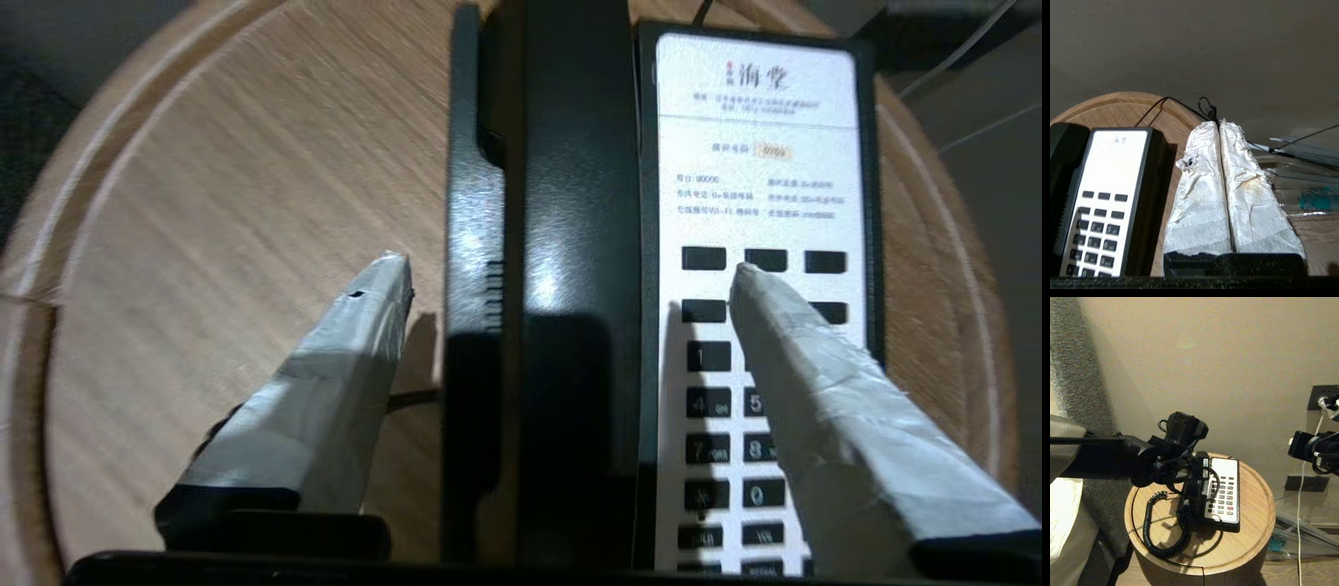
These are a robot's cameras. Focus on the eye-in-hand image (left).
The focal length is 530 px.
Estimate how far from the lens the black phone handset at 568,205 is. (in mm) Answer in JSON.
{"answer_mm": 152}
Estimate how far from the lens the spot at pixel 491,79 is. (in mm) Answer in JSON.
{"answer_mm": 181}
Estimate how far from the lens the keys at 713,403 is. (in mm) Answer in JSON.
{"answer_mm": 187}
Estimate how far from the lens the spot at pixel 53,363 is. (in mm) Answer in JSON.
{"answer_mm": 196}
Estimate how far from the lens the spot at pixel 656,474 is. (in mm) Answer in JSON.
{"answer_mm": 183}
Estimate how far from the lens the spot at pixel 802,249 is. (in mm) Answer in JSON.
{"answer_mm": 196}
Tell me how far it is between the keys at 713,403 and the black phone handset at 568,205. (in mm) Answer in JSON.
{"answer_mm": 90}
